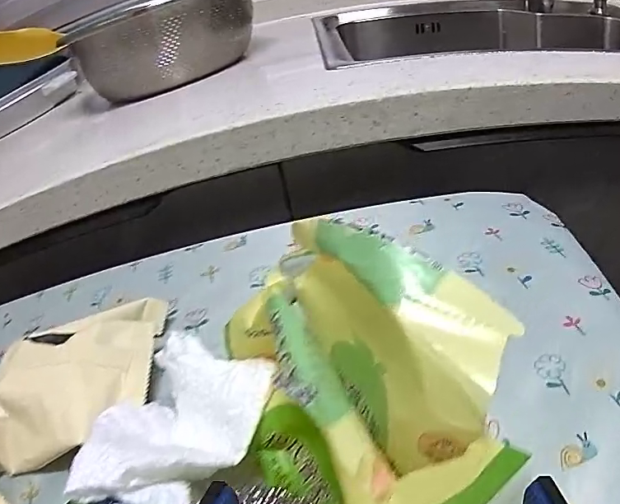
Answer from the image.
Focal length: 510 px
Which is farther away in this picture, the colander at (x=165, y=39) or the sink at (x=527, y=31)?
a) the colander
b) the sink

b

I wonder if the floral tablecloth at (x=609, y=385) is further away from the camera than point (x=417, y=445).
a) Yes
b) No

a

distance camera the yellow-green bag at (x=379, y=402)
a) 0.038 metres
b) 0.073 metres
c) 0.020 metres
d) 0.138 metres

d

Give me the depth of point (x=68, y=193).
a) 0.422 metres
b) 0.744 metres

a

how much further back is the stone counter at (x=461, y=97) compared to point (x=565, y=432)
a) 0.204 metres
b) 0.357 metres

a

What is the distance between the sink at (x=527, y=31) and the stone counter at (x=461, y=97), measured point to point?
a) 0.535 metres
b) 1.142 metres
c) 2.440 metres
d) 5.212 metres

a

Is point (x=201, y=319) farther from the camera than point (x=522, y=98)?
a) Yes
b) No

b

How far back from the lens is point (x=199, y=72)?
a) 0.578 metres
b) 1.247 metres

a

